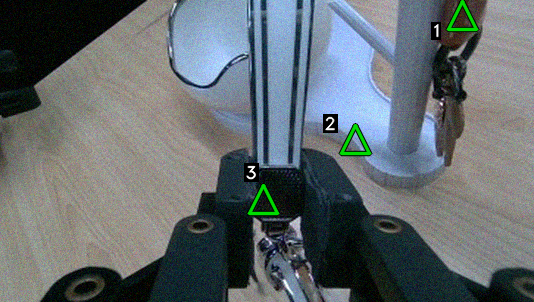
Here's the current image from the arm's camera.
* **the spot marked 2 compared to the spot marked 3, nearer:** the spot marked 3
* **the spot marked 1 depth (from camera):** 0.129 m
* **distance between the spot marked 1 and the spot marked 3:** 0.107 m
